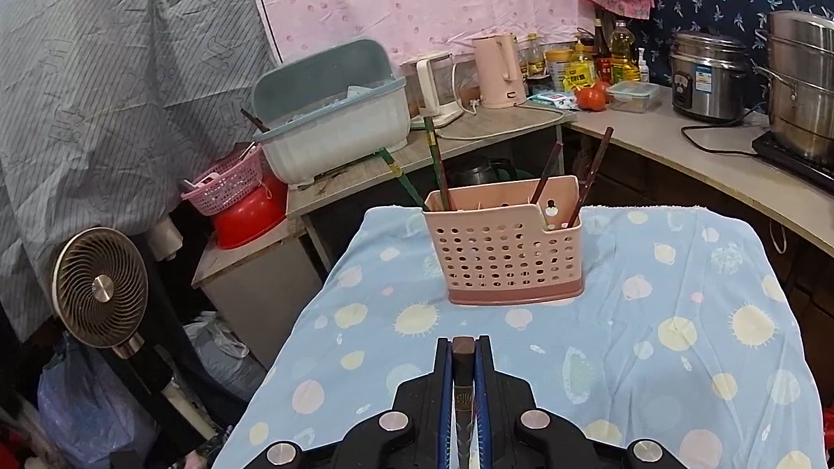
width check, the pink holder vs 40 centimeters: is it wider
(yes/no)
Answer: no
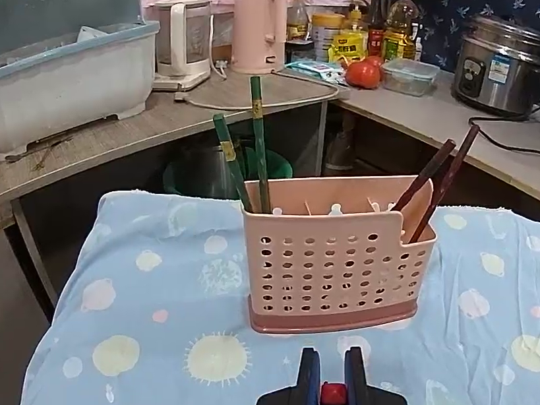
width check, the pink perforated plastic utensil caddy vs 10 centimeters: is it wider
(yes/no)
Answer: yes
